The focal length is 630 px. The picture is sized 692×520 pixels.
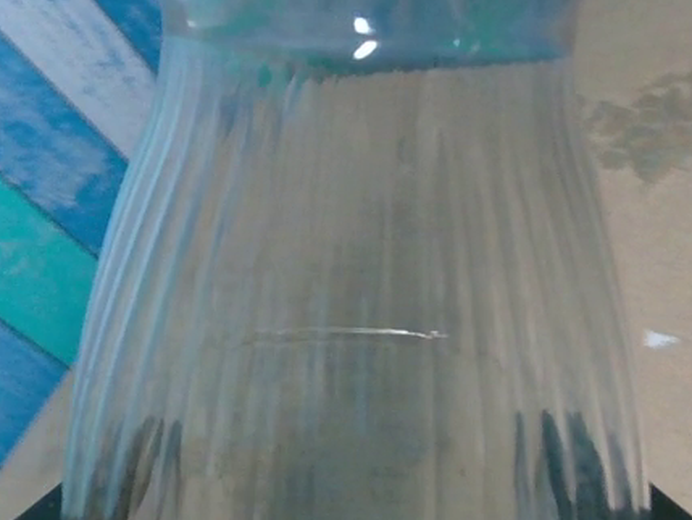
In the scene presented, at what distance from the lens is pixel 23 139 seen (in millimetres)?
549

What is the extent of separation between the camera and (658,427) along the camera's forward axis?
266 millimetres

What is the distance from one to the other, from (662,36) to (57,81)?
1.666 feet

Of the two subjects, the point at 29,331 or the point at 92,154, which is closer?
the point at 29,331

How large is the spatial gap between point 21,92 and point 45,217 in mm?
112

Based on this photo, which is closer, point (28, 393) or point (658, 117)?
point (658, 117)

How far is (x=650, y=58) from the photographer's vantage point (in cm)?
42.0

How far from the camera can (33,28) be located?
55.5cm

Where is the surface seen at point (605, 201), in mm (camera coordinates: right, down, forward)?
(150, -34, 360)

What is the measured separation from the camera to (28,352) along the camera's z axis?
550 mm

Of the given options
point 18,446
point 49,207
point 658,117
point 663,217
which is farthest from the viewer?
point 49,207

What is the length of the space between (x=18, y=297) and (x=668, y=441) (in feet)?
1.656

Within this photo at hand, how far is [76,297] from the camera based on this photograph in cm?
58.3

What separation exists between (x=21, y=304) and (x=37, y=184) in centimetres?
10.6

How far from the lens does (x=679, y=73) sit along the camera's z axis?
0.396m

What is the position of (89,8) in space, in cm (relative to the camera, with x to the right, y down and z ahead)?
(-24.8, -24.2, 59.4)

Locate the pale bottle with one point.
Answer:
(352, 328)

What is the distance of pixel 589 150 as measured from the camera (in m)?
0.396
